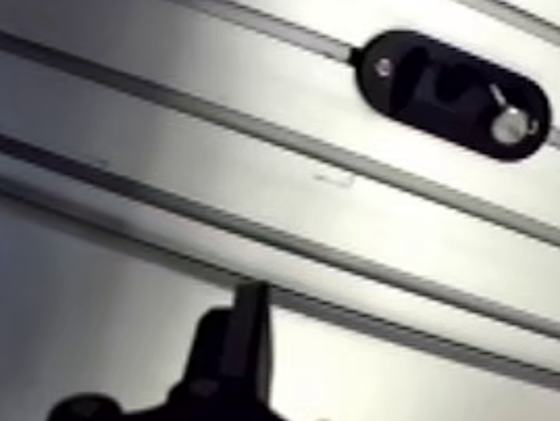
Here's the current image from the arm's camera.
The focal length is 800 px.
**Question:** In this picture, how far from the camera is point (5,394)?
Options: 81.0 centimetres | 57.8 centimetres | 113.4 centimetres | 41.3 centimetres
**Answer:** 41.3 centimetres

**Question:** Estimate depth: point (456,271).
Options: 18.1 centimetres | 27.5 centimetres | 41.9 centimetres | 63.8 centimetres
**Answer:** 41.9 centimetres

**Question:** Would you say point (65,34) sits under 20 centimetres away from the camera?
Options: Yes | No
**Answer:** No

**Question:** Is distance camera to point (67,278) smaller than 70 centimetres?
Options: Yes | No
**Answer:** Yes

